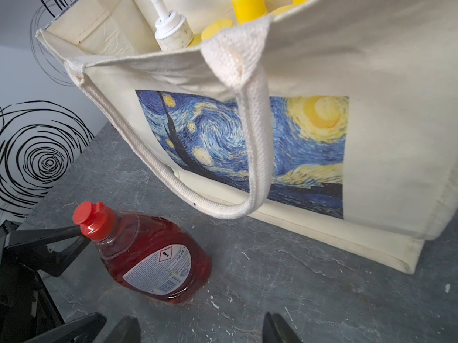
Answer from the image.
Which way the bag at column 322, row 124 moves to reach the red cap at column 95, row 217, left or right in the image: left.
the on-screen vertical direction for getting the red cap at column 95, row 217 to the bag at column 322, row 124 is up
